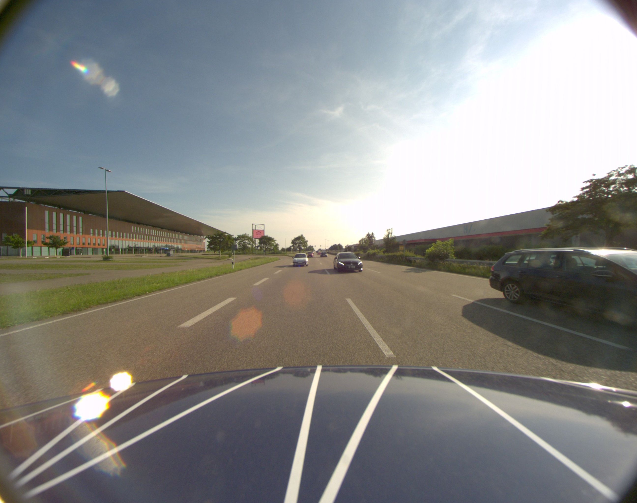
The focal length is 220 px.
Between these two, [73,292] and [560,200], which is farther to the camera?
[560,200]

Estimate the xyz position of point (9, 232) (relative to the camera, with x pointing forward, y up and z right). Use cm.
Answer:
(6642, 636, -9224)

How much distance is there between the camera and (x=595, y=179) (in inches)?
992

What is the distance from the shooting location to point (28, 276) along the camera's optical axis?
829 inches

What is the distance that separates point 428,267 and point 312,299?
1297 cm

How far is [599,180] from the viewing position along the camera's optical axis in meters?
24.3

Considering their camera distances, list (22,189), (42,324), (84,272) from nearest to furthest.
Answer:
(42,324)
(84,272)
(22,189)

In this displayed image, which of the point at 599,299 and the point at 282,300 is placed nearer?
the point at 599,299

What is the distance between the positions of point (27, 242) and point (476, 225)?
114364mm

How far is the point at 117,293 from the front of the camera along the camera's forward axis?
10.2 m

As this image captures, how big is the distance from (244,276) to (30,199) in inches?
3950

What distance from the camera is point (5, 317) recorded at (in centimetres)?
562

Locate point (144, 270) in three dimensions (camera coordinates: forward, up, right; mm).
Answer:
(29648, -2135, -23181)

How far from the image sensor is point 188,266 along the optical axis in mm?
38116

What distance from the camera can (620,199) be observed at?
73.2 ft

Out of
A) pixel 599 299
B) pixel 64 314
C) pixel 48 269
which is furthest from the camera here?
pixel 48 269

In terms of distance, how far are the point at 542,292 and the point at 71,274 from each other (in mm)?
36547

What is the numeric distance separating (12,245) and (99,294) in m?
80.8

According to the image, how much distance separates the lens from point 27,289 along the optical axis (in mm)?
15186

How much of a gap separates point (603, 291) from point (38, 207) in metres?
115

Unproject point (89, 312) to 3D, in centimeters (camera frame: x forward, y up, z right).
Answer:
(678, -177, -697)

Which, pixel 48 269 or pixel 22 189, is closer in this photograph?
pixel 48 269

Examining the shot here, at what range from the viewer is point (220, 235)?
2858 inches
